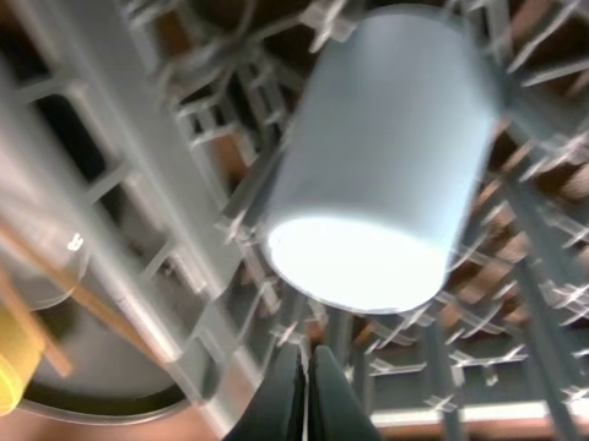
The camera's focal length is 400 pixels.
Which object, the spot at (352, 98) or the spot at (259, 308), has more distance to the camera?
The spot at (259, 308).
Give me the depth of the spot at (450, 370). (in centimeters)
About 18.3 cm.
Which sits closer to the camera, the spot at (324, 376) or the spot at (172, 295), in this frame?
The spot at (324, 376).
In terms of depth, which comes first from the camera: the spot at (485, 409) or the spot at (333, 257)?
The spot at (333, 257).
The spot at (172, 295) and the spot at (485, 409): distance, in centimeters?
About 21.9 cm.
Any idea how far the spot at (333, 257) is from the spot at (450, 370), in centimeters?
About 10.6 cm.
